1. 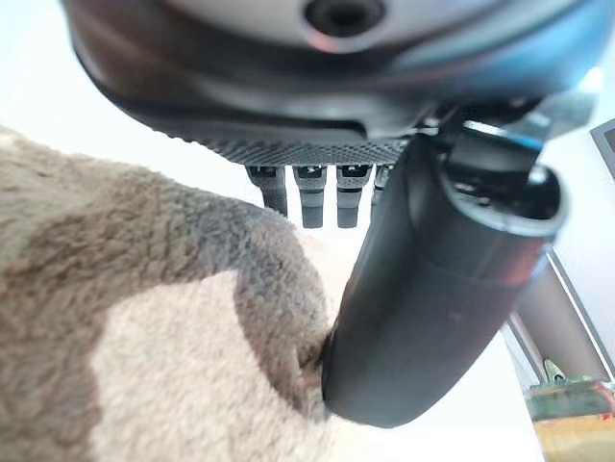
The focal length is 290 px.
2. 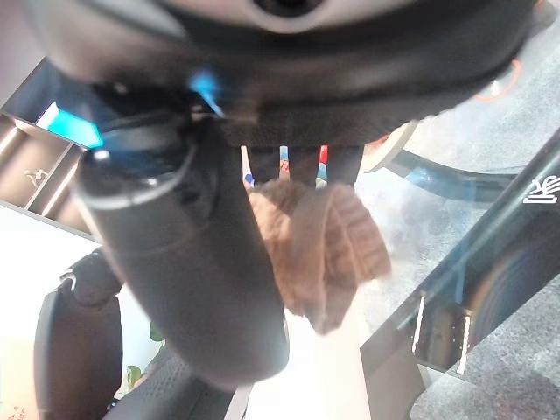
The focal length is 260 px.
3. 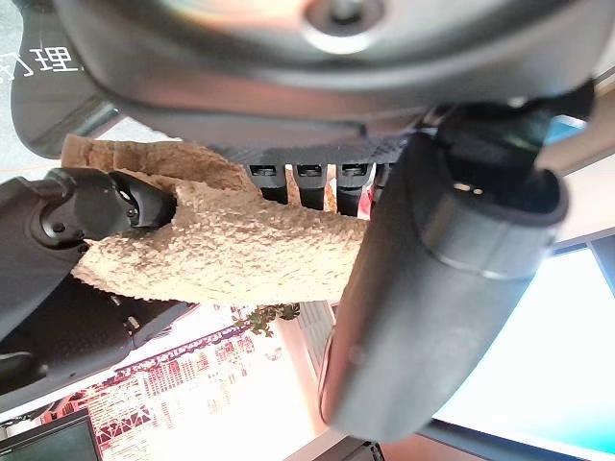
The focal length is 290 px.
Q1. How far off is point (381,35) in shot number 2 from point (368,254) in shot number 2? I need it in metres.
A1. 0.075m

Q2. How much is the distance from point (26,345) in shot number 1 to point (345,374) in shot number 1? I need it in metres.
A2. 0.076m

